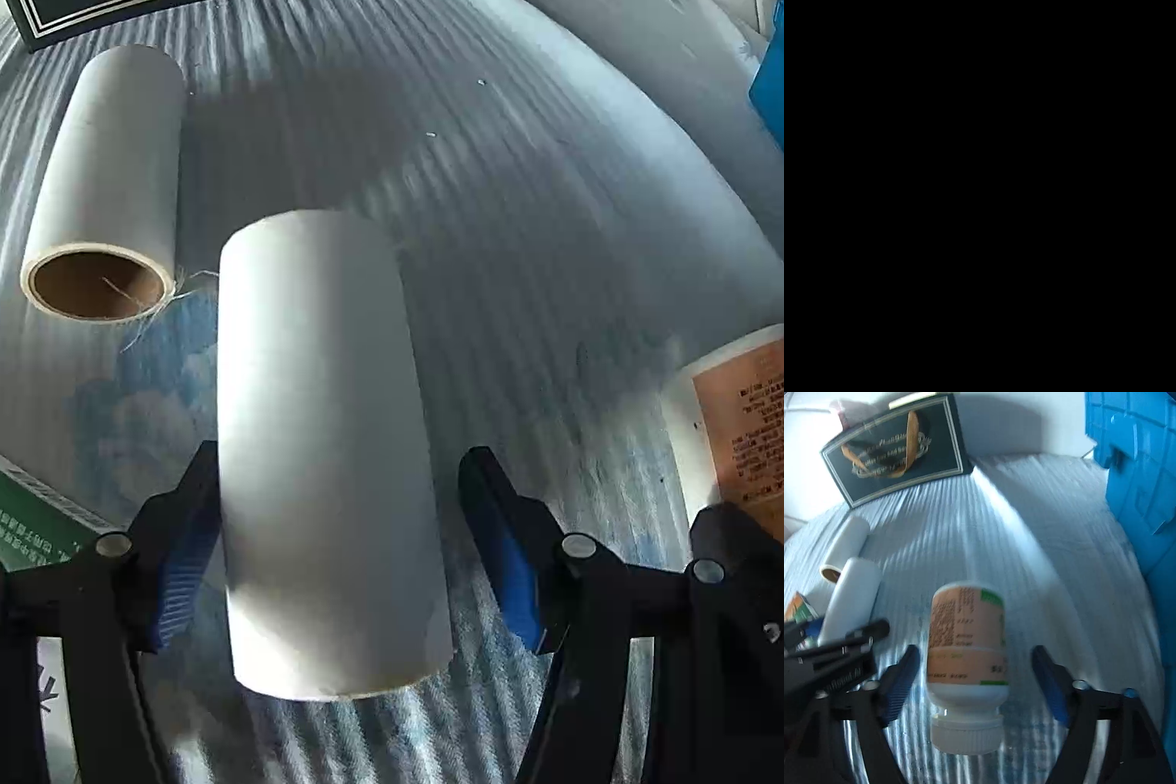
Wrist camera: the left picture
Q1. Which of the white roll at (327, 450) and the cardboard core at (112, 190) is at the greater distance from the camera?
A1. the cardboard core

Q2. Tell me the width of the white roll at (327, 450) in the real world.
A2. 0.044 m

